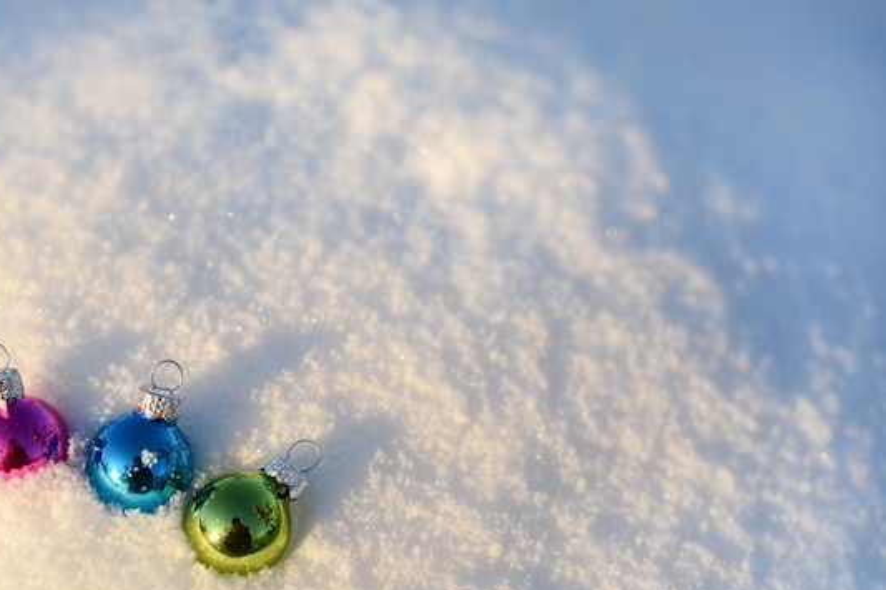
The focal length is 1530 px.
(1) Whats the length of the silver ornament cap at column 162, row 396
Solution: Roughly 0.016 m
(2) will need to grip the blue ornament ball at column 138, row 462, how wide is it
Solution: Roughly 0.027 m
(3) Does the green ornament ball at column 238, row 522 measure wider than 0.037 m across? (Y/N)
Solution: N
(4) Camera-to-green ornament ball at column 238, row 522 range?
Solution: Roughly 0.381 m
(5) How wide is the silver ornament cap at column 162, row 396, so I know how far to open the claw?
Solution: Roughly 0.010 m
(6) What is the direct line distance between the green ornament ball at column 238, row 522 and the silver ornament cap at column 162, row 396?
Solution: Roughly 0.038 m
